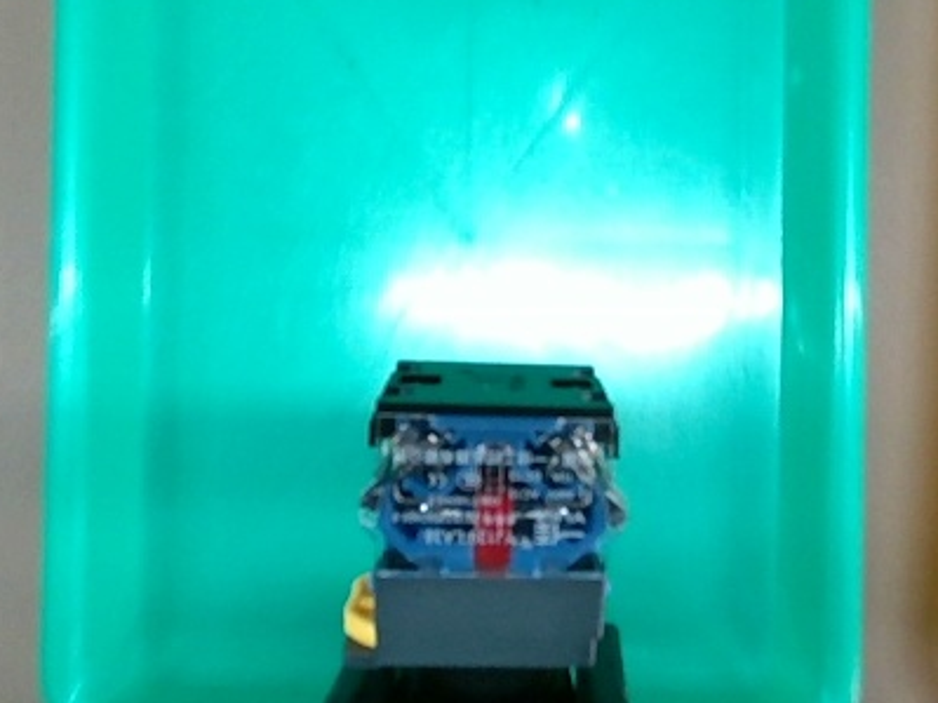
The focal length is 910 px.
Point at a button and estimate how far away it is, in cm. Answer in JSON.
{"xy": [492, 499], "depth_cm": 12.3}
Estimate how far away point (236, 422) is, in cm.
29.9
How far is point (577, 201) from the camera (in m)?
0.30
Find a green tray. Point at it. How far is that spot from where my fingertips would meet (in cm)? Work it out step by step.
Where the fingertips would meet: at (493, 680), depth ≈ 16.4 cm
Green tray: at (266, 135), depth ≈ 30.0 cm
Ahead = object depth − fingertip depth = 30.0 − 16.4 = 13.6 cm
Right of the fingertips ≈ -8.4 cm
Down from the fingertips ≈ -13.1 cm
Total distance = √(ahead² + right² + down²) = √(13.6² + (-8.4)² + (-13.1)²) = 20.7 cm
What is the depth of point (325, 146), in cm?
30.1
